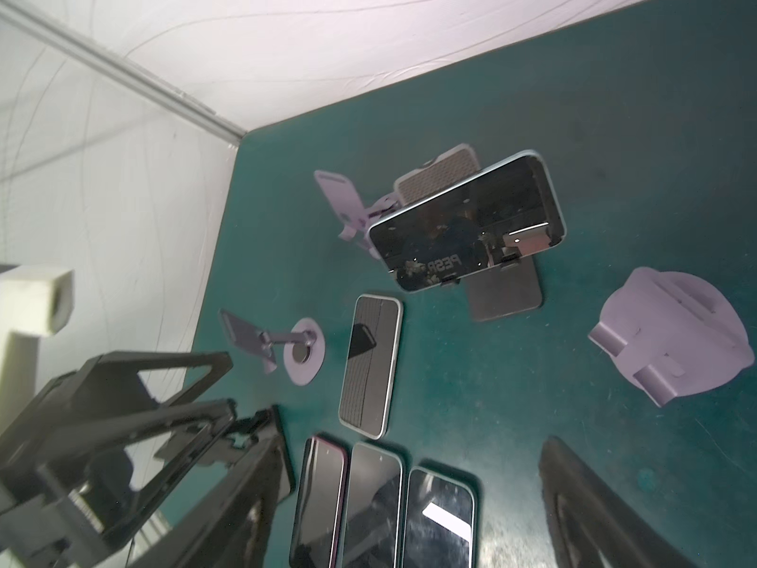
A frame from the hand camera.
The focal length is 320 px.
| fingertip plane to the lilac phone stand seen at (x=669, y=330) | 7.7 cm |
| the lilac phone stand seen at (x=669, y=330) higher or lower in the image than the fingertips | higher |
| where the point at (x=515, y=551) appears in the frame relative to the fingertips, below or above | below |
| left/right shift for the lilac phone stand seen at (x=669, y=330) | right 14.2 cm |
